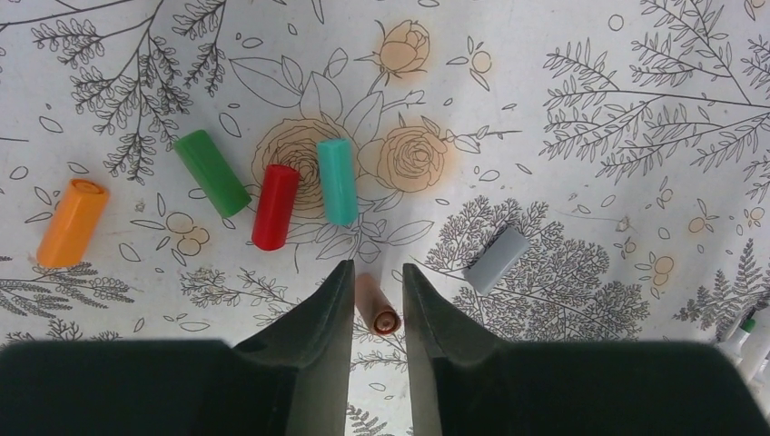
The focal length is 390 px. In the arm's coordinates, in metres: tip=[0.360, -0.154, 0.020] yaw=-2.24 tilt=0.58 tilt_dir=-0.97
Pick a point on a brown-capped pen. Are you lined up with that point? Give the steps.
Brown-capped pen: at (380, 317)
Going straight down, the gripper lands at: (374, 256)
Gap right in the image ≈ 0.000 m
Gap up in the image ≈ -0.019 m
Image right, in the arm's axes = (cos(yaw), sin(yaw)) = (cos(-2.24), sin(-2.24)) = (-0.620, -0.784)
Image up, in the arm's axes = (-sin(yaw), cos(yaw)) = (0.784, -0.620)
Move = gap right × image right + gap up × image up = 0.000 × (-0.620, -0.784) + (-0.019) × (0.784, -0.620) = (-0.015, 0.012) m
New position = tip + move = (0.360, -0.154) + (-0.015, 0.012) = (0.345, -0.142) m
Length of the move = √((-0.015)² + 0.012²) = 0.019 m
Lined up (within 0.02 m)? 0.019 < 0.02, so yes
